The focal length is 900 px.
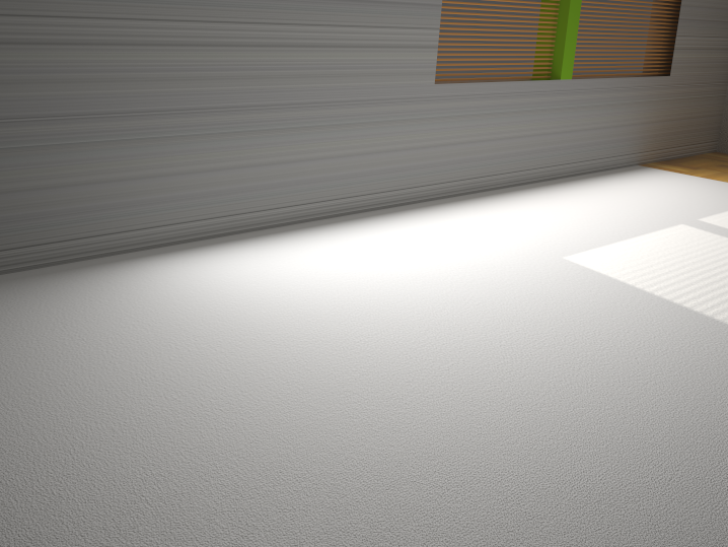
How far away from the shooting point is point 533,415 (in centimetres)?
257

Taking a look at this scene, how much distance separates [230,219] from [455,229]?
1159 mm

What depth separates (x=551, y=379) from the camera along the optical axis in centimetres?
282

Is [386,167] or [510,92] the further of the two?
[510,92]

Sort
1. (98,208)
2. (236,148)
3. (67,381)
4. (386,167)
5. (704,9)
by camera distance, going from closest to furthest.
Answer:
(67,381) < (98,208) < (236,148) < (386,167) < (704,9)

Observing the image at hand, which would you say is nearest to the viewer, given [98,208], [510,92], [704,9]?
[98,208]

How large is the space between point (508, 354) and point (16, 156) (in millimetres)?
1916

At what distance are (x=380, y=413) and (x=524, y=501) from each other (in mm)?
512

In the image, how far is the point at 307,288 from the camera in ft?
11.4

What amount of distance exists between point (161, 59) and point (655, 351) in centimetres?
220

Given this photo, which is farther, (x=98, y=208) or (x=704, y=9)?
(x=704, y=9)

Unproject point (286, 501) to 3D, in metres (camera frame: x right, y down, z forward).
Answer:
(-0.17, 0.51, 2.04)

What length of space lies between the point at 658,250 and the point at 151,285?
8.15 feet

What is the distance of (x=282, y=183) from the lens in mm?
4261

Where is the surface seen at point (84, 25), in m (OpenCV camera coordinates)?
(-1.06, -0.94, 3.31)

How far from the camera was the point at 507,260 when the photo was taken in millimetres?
4062

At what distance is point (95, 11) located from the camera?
10.9ft

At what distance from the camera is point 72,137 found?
11.2 ft

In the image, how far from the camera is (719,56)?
7376mm

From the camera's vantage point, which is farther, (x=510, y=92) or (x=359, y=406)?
(x=510, y=92)

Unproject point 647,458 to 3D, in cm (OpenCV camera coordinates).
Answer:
(73, 47, 239)

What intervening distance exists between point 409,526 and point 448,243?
7.88 ft

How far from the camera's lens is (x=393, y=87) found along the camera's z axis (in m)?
4.65
